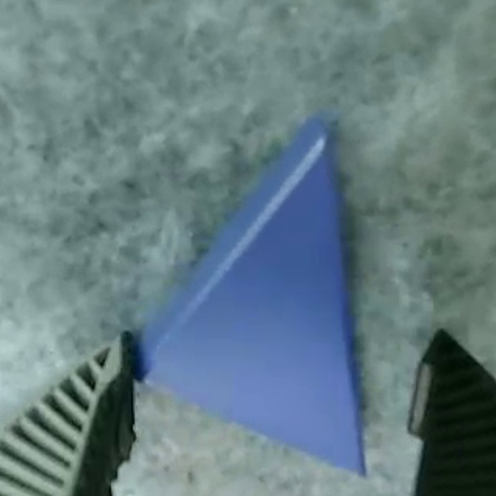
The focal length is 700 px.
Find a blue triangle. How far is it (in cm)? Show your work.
Location: (251, 345)
Edge pixels: (162, 311), (346, 294)
Span in the image = sqrt((346 - 162)^2 + (311 - 294)^2) = 185 px
Actual span ≈ 2.9 cm
Distance = focal length * actual span / span in the image = 700 * 2.9 / 185 = 11.0 cm
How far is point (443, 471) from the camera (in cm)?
9.2
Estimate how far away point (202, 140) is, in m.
0.100
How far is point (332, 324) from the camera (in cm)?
11.3
